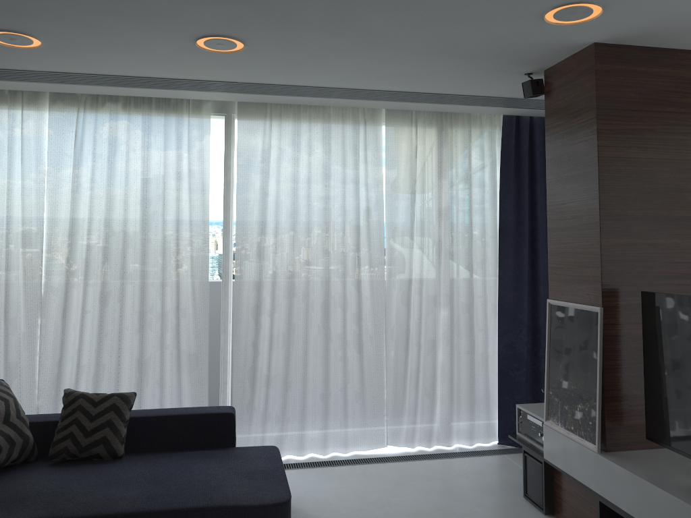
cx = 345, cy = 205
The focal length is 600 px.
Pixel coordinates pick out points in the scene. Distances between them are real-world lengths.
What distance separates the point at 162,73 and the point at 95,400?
6.43 feet

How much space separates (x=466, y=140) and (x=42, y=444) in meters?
3.49

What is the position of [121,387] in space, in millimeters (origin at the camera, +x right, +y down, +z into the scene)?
(-1541, 1252, 4107)

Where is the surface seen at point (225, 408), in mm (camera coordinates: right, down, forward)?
(-743, 1258, 3699)

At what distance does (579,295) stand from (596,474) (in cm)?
87

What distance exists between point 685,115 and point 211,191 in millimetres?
3092

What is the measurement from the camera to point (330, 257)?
4.39m

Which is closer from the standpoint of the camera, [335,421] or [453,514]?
[453,514]

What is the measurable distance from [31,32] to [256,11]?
118 cm

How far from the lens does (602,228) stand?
2.99 metres

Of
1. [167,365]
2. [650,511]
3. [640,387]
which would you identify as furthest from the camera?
[167,365]

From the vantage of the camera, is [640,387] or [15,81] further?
[15,81]

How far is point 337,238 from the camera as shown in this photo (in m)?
4.47

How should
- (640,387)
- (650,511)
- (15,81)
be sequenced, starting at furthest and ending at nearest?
(15,81) > (640,387) > (650,511)

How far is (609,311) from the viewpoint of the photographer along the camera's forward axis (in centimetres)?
296

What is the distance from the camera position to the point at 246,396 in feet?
13.8

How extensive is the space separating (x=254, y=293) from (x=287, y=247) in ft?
1.33

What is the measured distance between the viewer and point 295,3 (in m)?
2.59

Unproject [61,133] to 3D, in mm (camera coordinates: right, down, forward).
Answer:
(-1974, -506, 4147)

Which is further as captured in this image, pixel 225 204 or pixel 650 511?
pixel 225 204

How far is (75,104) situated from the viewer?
4.20 metres

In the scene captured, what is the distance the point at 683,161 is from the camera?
311 cm

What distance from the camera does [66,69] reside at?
354 cm
